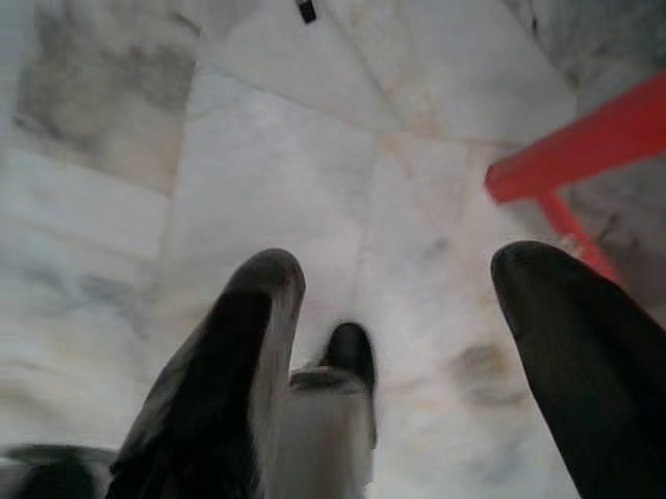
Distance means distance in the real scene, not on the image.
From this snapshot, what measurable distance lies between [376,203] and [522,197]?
0.217 metres

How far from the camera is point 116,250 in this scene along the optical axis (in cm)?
70.9

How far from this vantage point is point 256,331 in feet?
0.222

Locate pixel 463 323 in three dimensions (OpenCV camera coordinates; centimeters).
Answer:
(20.2, 12.4, 65.8)

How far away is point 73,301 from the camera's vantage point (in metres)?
0.708

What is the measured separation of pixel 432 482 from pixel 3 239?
2.693 feet

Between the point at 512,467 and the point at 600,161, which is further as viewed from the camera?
the point at 512,467

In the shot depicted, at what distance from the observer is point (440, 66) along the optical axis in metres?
0.695

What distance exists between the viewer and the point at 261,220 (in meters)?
0.693

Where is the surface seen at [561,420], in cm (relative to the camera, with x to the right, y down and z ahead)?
(4.2, 3.2, 7.7)

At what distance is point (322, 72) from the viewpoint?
0.706 m

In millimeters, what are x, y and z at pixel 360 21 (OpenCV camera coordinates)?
(45, -378, 711)

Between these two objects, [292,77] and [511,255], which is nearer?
[511,255]

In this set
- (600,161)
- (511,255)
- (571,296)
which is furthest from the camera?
(600,161)

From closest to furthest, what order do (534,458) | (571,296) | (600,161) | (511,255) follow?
1. (571,296)
2. (511,255)
3. (600,161)
4. (534,458)

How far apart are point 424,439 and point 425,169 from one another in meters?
0.424

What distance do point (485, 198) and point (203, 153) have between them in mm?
469

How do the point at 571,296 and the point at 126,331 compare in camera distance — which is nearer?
the point at 571,296

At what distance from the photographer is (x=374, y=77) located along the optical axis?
2.298ft

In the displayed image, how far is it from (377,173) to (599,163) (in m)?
0.329

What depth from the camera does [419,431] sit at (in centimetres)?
65.5

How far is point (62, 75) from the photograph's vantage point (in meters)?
0.743

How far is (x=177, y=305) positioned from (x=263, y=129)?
12.78 inches
